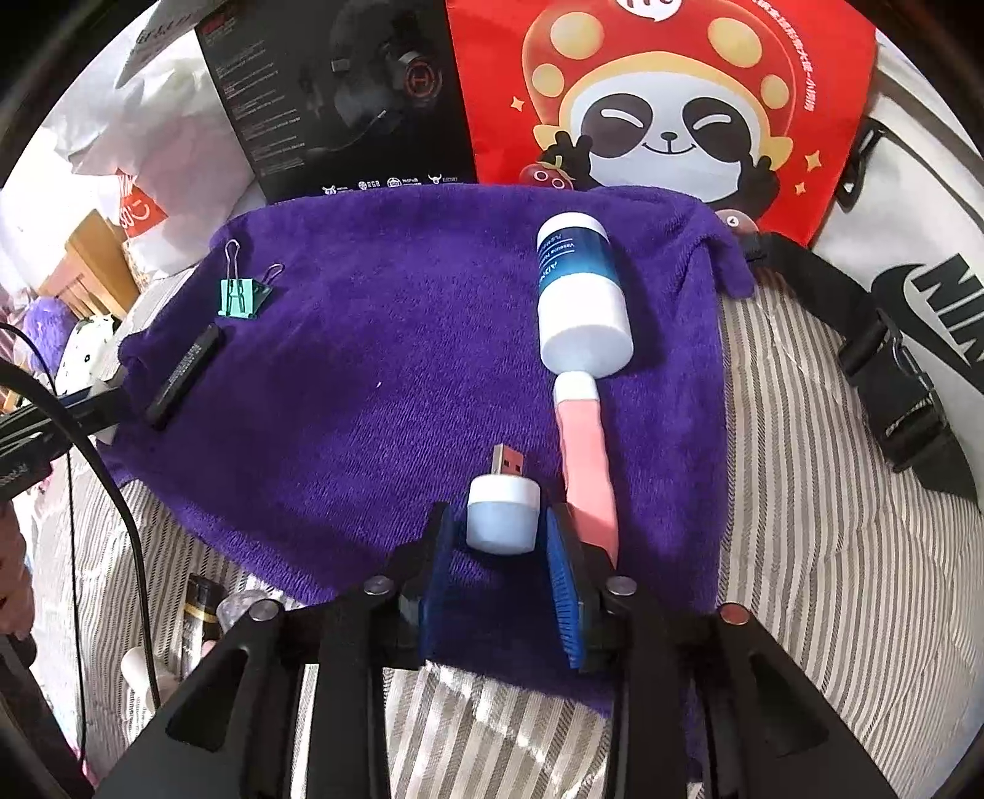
<question>In the robot's view, is the USB light wider than 1.3 in? True or false?</question>
<answer>false</answer>
<question>what's the camera-frame offset from the USB light at (502, 513) to the white bottle at (582, 295) (left/right, up/down, forward/back)? (in inches)</question>
<answer>right 1.2 in; up 2.9 in; forward 0.8 in</answer>
<question>Considering only the image's vertical axis, to reach the white bottle, which way does the pink tube need to move?</question>
<answer>up</answer>
